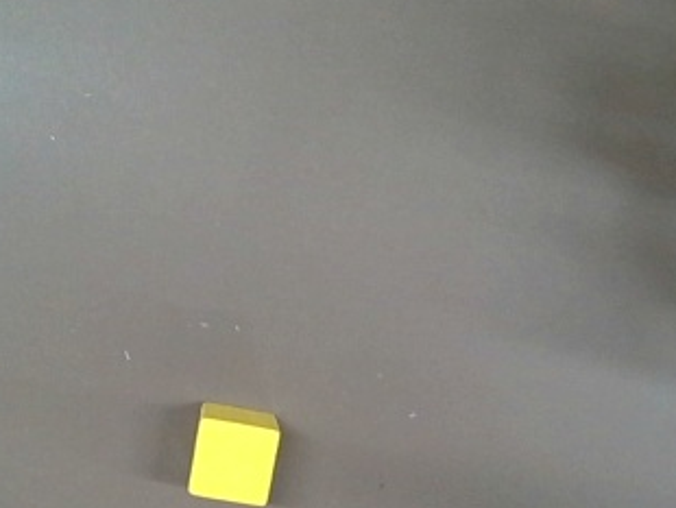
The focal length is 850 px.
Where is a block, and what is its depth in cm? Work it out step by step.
Location: (236, 439)
Edge pixels: (227, 499), (242, 409)
Size in the image = √((242 − 227)² + (499 − 409)²) = 91 px
Actual size ≈ 5.7 cm
Depth = focal length × actual size ÷ size in the image = 850 × 5.7 ÷ 91 = 53.2 cm
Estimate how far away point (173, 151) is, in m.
0.531
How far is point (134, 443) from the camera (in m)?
0.564
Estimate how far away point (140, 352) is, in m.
0.553
